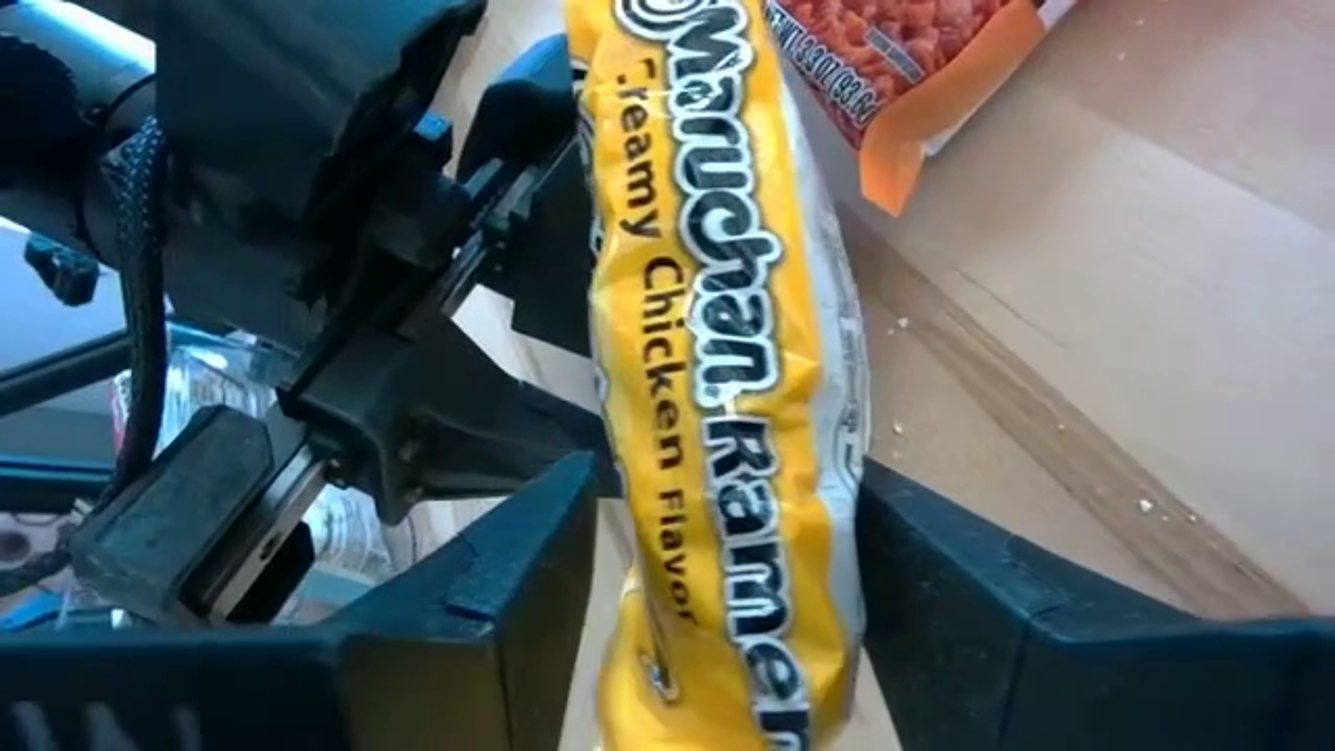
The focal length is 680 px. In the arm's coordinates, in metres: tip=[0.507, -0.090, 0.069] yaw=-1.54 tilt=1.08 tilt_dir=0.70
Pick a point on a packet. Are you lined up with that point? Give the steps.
Packet: at (720, 355)
Spot straight below the gripper: (926, 534)
Offset right in the image: about 0.021 m, after correcting for the viewing angle (in raw pixels, the point is left of the landing spot)
Offset up in the image: about 0.009 m
Image right, in the arm's axes = (cos(yaw), sin(yaw)) = (cos(-1.54), sin(-1.54)) = (0.031, -1.000)
Image up, in the arm's axes = (-sin(yaw), cos(yaw)) = (1.000, 0.031)
Move = offset right * image right + offset up * image up = 0.021 * (0.031, -1.000) + 0.009 * (1.000, 0.031) = (0.010, -0.021) m
Target = tip + move = (0.507, -0.090) + (0.010, -0.021) = (0.517, -0.111) m
Distance to move = sqrt(0.010^2 + (-0.021)^2) = 0.023 m
Lined up (within 0.02 m)? 0.023 >= 0.02, so no
